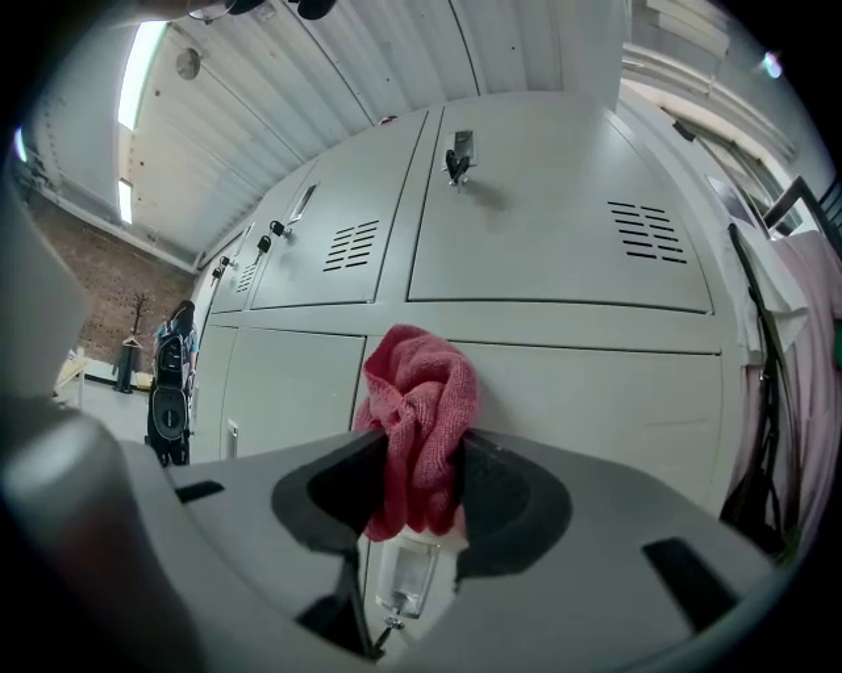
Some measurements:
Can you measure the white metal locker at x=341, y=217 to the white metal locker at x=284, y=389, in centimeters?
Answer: approx. 22.4 centimetres
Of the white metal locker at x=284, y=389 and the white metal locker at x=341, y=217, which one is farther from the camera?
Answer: the white metal locker at x=341, y=217
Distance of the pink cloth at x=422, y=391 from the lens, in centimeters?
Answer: approx. 7.9 centimetres
